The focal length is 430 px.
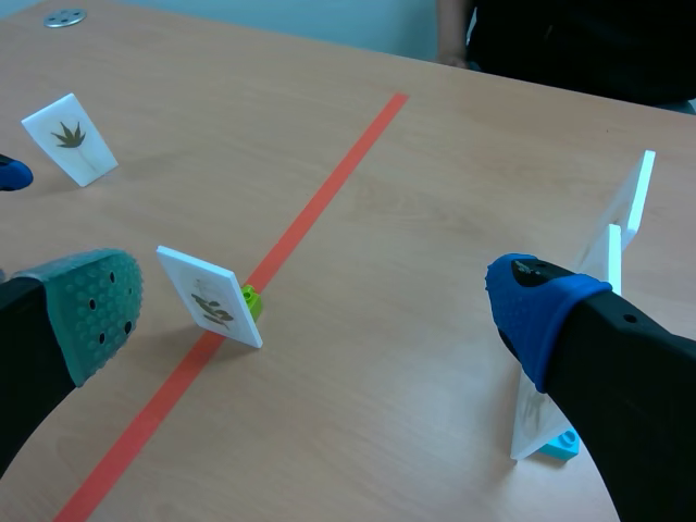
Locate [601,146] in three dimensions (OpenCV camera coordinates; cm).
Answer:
(29.0, -13.2, 49.4)

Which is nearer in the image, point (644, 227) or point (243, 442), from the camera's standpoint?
point (243, 442)

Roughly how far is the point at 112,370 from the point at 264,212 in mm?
204

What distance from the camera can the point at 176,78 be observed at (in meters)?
0.621

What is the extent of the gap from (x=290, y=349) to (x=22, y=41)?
0.775 meters

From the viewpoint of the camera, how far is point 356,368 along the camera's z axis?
0.345m

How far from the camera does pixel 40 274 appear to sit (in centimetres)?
8.7

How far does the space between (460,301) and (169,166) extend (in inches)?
14.56

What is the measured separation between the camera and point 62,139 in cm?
44.8

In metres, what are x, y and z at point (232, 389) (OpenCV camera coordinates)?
(-0.098, 0.104, 0.338)

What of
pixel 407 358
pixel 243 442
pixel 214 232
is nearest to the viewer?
pixel 243 442

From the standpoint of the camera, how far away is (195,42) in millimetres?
686

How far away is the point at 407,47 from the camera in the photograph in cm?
105.8

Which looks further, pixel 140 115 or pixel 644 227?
pixel 140 115

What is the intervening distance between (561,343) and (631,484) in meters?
0.028

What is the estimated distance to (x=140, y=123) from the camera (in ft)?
1.835

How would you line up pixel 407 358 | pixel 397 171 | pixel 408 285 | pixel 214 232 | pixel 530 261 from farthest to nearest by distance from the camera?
1. pixel 397 171
2. pixel 214 232
3. pixel 408 285
4. pixel 407 358
5. pixel 530 261

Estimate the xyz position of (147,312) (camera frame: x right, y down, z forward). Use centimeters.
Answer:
(-18.8, 4.9, 38.3)

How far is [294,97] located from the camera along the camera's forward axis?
1.896 feet

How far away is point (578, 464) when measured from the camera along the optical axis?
0.969 ft

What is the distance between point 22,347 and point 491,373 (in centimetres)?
31.9

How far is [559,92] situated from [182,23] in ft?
2.050

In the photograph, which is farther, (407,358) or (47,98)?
(47,98)
